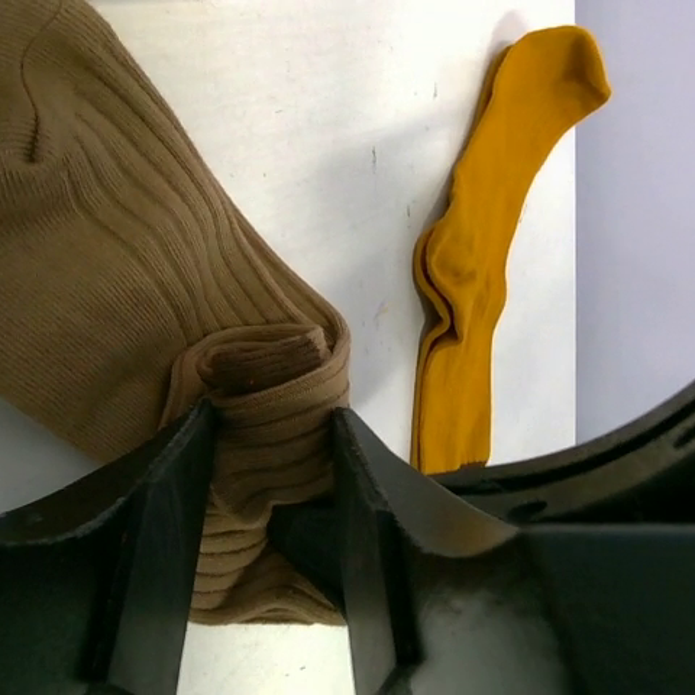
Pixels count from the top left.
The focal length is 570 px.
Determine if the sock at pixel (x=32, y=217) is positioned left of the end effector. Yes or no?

yes

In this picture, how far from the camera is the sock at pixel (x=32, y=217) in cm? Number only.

12

